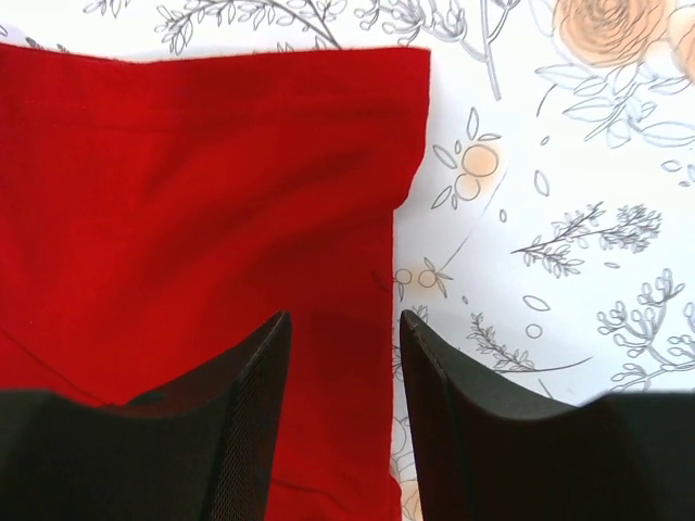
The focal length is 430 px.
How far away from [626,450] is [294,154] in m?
0.135

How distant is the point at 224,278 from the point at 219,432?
0.098 meters

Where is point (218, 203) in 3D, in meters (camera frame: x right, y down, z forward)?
(-0.046, -0.022, 0.153)

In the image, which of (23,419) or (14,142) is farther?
(14,142)

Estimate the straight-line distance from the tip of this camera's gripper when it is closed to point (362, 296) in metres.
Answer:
0.017

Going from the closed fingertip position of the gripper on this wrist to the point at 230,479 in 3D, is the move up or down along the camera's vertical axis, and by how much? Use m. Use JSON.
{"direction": "down", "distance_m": 0.019}

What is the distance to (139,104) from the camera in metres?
0.145

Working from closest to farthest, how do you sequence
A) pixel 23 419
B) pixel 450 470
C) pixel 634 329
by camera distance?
1. pixel 23 419
2. pixel 450 470
3. pixel 634 329

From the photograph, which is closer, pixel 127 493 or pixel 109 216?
pixel 127 493

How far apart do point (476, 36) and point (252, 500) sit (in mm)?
152

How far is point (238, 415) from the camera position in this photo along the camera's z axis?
0.261 ft

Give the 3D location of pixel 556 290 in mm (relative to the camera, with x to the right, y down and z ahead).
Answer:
(80, 10, 163)

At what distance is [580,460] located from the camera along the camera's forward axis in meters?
0.039

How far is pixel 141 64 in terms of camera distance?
0.468ft

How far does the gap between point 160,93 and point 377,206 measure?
8.4 cm

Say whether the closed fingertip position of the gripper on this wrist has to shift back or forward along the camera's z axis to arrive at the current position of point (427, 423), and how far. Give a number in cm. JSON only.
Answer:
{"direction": "back", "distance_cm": 5.4}

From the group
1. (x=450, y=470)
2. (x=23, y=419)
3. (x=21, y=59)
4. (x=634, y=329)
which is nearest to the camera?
(x=23, y=419)

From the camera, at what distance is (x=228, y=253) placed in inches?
6.22

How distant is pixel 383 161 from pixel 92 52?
10.5 cm

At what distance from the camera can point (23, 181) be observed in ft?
0.495

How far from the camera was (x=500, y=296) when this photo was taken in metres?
0.163

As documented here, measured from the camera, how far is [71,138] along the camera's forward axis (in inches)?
5.82

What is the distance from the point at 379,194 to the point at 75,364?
5.35 inches

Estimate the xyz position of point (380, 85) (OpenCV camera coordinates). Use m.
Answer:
(0.011, -0.061, 0.145)

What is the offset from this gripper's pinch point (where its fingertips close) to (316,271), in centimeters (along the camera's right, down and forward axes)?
(-1.0, -1.7, 1.1)

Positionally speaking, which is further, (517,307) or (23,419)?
(517,307)

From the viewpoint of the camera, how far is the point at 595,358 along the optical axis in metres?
0.169
